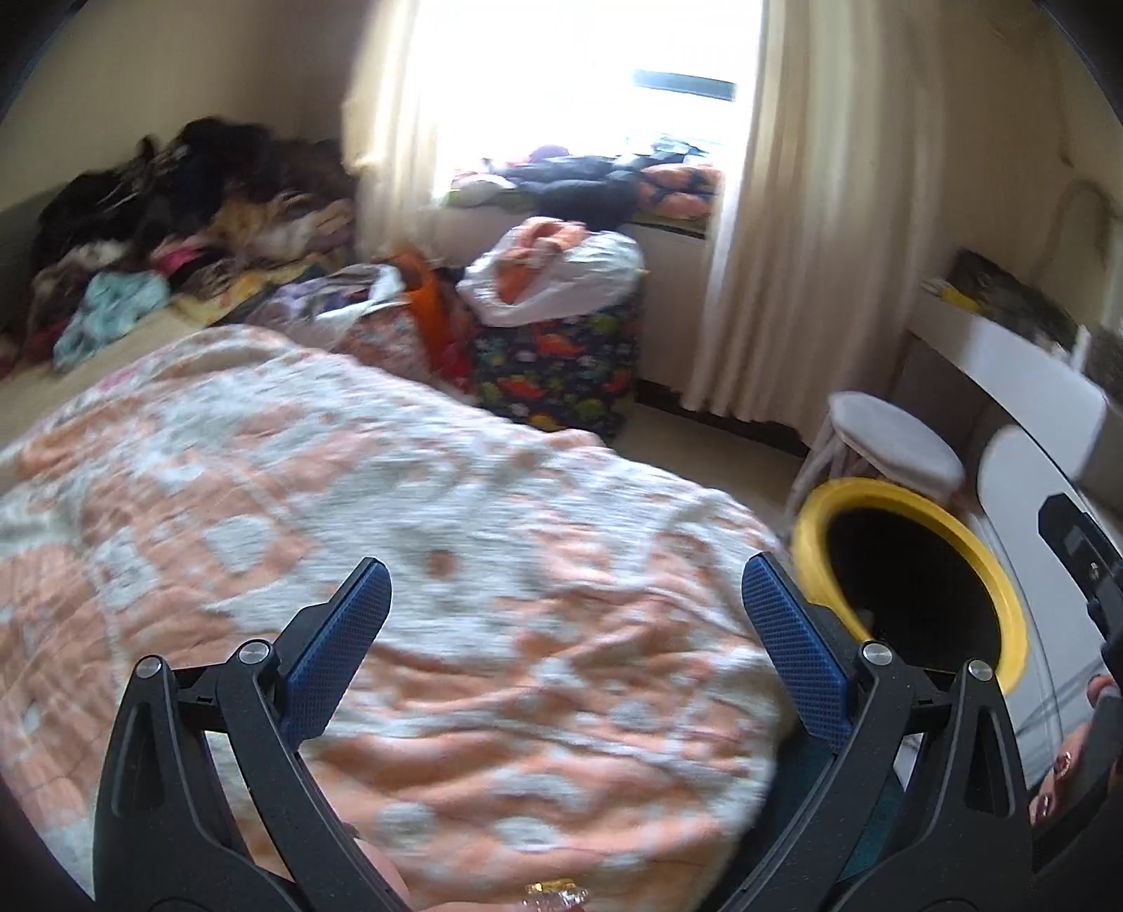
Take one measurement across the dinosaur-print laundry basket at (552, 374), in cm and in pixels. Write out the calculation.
True size ~ 49.6 cm
Edge pixels: (473, 369), (637, 357)
Size in the image = sqrt((637 - 473)**2 + (369 - 357)**2) = 164 px
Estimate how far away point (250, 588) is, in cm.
20.2
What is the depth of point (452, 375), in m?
1.58
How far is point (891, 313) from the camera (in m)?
0.98
